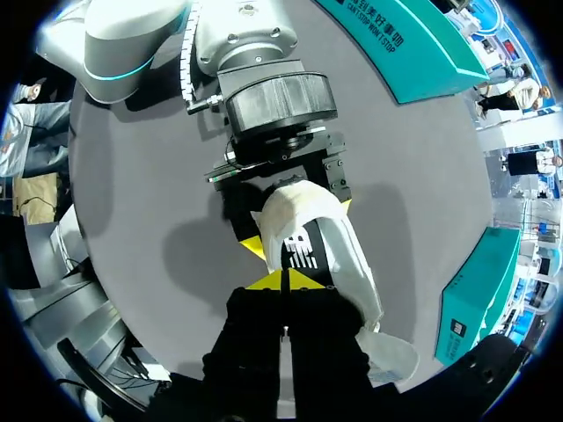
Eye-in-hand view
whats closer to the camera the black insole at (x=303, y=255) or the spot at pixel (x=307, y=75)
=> The spot at pixel (x=307, y=75)
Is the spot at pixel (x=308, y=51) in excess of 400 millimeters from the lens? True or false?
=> False
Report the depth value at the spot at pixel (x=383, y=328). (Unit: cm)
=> 25.4 centimeters
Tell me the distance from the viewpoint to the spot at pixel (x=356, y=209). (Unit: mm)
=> 240 millimeters
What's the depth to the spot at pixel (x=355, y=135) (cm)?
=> 23.9 centimeters
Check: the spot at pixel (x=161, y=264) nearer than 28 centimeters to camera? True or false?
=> True
